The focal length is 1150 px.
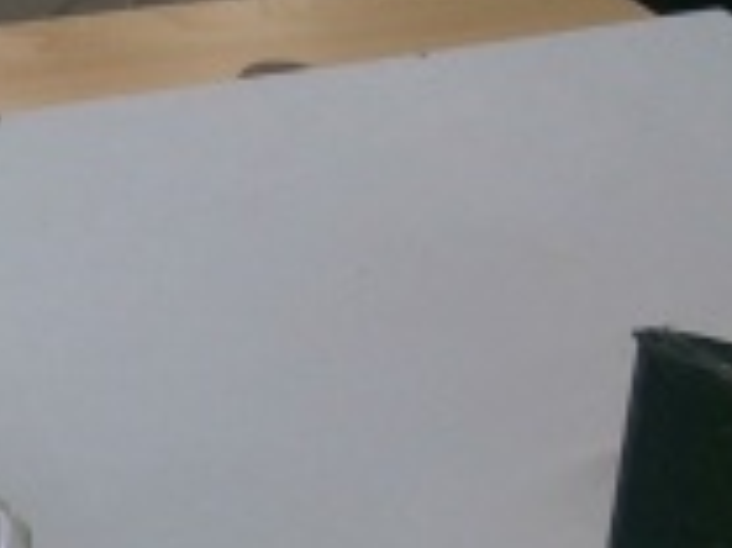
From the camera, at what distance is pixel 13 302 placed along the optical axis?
32.7 centimetres

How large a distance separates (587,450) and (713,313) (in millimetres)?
96

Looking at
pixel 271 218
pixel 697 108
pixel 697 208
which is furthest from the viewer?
pixel 697 108

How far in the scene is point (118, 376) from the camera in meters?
0.31

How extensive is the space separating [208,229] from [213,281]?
1.10 inches

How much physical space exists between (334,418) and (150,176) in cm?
12.3

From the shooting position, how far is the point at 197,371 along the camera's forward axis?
325mm

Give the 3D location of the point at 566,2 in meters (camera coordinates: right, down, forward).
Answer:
(0.101, -0.142, 0.654)

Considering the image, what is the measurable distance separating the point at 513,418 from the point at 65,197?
0.16 metres

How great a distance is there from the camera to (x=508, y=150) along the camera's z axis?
47.2 cm

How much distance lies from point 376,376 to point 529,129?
0.18 m

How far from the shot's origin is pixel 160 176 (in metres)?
0.40

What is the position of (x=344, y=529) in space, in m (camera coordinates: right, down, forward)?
(-0.006, 0.065, 0.293)

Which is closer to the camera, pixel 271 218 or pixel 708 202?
pixel 271 218

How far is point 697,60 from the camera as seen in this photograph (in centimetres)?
57.9

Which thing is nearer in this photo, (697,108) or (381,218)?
(381,218)

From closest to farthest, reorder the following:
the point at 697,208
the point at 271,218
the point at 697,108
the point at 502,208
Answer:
the point at 271,218 < the point at 502,208 < the point at 697,208 < the point at 697,108

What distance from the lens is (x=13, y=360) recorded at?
30.8 cm

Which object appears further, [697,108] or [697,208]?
[697,108]

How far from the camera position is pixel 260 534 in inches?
11.18

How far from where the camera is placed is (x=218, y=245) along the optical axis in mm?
376

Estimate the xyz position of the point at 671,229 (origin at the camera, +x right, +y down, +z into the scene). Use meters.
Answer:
(0.109, -0.015, 0.453)

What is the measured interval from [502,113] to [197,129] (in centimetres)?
13.4
